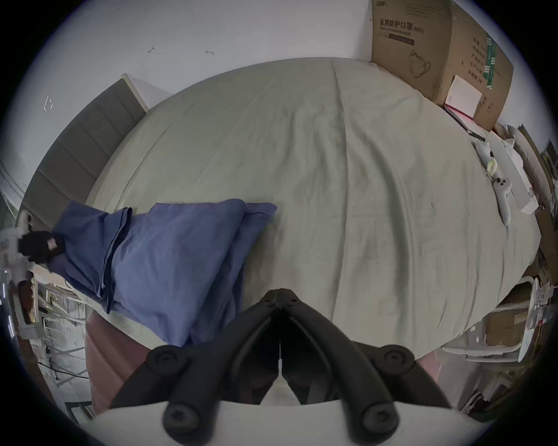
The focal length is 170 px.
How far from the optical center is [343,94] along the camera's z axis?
0.306 m

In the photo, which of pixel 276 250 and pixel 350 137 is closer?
pixel 276 250

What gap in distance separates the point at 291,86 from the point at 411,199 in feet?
1.378

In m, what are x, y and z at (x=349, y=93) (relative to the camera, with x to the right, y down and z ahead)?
(0.178, -0.331, 0.309)

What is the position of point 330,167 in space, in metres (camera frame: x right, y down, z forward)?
(0.068, -0.075, 0.206)

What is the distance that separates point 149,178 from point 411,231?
46.6cm

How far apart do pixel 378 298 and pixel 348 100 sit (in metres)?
0.393

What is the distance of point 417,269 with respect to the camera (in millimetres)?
133

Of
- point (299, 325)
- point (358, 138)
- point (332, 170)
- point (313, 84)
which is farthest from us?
point (313, 84)

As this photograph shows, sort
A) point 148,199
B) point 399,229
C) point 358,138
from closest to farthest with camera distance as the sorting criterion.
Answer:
1. point 399,229
2. point 358,138
3. point 148,199

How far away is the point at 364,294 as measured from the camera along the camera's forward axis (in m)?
0.136

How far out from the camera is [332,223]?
17.3 centimetres

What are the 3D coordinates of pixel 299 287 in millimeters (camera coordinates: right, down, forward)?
(19, 62, 150)

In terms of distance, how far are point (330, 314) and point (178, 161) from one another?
0.356 metres

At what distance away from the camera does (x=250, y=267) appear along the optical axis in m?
0.166

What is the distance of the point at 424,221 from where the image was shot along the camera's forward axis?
153mm

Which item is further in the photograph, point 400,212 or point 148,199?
point 148,199

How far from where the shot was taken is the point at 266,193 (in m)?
0.204

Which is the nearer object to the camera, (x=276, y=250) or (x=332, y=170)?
(x=276, y=250)

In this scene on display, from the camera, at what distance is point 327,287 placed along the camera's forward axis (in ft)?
0.477

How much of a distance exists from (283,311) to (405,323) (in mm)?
141

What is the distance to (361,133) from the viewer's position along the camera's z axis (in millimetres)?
230

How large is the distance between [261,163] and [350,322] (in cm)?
22.5
